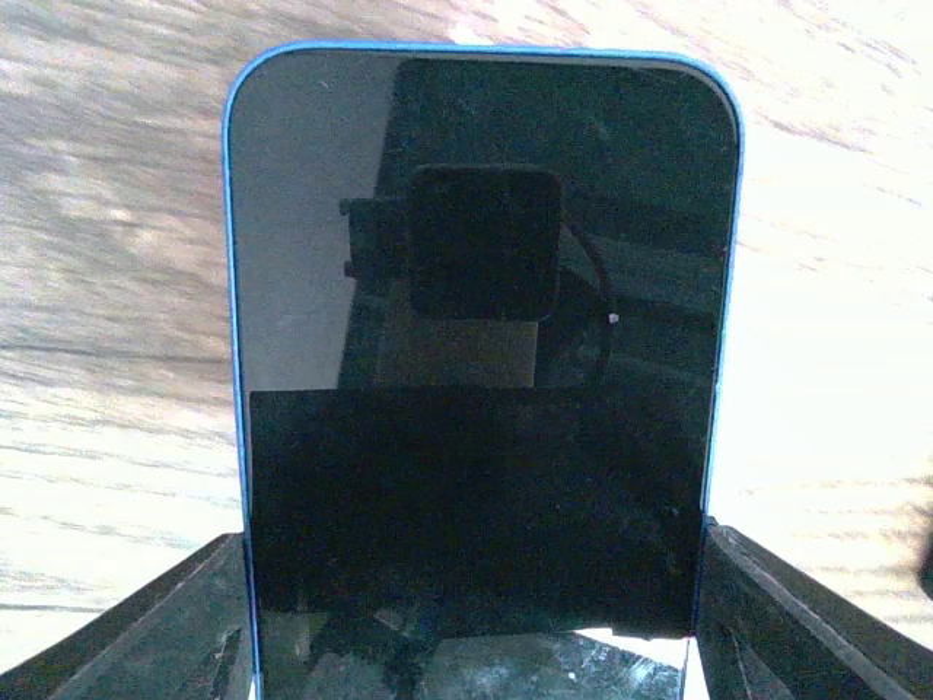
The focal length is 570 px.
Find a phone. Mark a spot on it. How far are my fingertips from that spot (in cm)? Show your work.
Where the fingertips would meet: at (476, 563), depth ≈ 9.5 cm
Phone: at (481, 236), depth ≈ 8.2 cm
Ahead = object depth - fingertip depth = 8.2 - 9.5 = -1.3 cm
Right of the fingertips ≈ 0.1 cm
Down from the fingertips ≈ -5.2 cm
Distance = √(ahead² + right² + down²) = √((-1.3)² + 0.1² + (-5.2)²) = 5.4 cm
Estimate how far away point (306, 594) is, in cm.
9.0
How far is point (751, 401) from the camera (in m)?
0.183
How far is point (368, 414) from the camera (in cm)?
8.7
